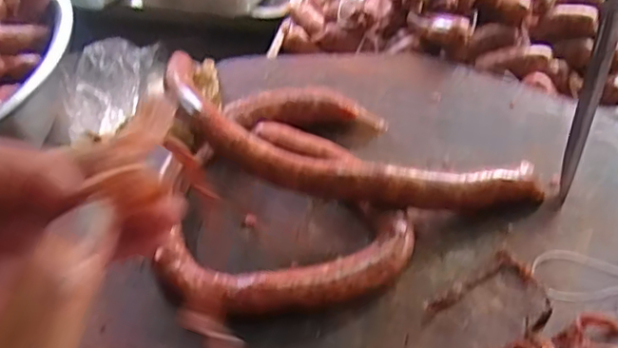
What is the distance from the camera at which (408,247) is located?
0.369 m

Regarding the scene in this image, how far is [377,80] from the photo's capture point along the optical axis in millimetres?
515

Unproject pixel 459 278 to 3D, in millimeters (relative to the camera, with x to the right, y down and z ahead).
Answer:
(92, 63, 373)

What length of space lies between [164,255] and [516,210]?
23.1 cm

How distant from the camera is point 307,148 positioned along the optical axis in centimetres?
42.9

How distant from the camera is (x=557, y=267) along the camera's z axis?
376mm

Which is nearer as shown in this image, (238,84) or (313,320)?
(313,320)

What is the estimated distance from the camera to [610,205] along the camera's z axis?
41.3 centimetres

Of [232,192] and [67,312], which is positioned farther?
[232,192]

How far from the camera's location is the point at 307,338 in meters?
0.344

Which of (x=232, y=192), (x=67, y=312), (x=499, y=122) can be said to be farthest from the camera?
(x=499, y=122)

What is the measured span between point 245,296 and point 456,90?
267 millimetres

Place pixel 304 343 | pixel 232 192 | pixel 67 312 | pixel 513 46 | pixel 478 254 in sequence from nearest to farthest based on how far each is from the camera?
pixel 67 312
pixel 304 343
pixel 478 254
pixel 232 192
pixel 513 46

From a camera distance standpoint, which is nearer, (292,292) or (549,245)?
(292,292)

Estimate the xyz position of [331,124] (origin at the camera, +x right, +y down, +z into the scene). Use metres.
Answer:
(0.017, -0.038, 0.465)

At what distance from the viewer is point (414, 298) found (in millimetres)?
361

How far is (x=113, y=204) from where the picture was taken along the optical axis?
183mm

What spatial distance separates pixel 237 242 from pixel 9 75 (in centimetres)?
28.1

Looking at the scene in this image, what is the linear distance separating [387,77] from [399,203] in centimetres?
17.2

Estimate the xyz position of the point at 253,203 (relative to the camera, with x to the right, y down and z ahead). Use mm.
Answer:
(-38, 20, 420)

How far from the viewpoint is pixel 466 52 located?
1.794 ft

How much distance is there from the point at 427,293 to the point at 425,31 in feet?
0.896

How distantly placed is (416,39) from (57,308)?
46.9cm
